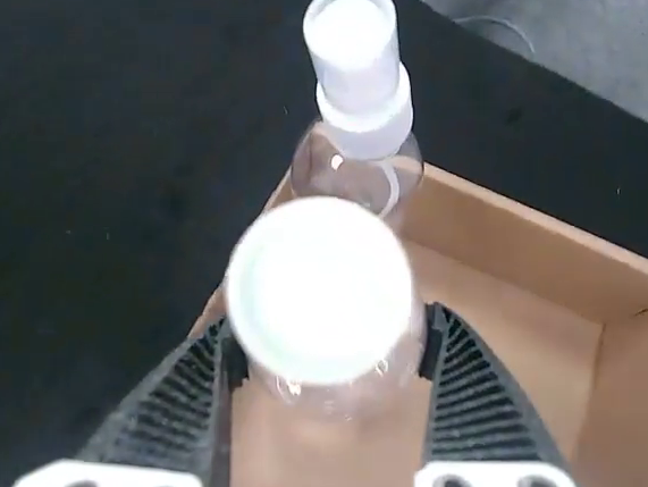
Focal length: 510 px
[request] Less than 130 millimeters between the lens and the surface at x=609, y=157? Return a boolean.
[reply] False
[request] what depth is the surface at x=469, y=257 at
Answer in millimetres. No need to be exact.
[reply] 230 millimeters.
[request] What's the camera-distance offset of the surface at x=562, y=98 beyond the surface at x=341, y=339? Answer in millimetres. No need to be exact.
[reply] 168 millimeters.
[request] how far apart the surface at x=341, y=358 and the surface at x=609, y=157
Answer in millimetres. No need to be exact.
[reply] 222 millimeters.
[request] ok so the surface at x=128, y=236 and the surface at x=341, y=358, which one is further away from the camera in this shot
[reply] The surface at x=128, y=236.
